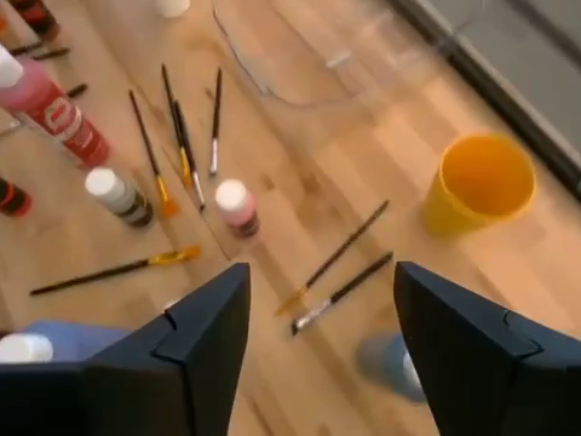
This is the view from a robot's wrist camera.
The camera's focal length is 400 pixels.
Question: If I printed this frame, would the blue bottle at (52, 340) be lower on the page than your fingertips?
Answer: yes

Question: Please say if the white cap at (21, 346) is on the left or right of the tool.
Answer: left

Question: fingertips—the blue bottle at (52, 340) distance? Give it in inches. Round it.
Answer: 9 in

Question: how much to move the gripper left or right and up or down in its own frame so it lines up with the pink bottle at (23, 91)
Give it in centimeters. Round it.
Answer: left by 24 cm and up by 4 cm

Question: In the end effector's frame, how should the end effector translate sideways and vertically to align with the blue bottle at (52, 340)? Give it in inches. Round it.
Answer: left by 7 in and down by 4 in

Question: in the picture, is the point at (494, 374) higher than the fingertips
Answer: no

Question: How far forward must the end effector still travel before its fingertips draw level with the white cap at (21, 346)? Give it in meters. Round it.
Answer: 0.10 m

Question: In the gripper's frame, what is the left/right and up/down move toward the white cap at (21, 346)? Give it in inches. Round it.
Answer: left by 7 in and down by 4 in

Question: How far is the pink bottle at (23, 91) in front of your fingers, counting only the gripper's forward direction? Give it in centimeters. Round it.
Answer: 25 cm

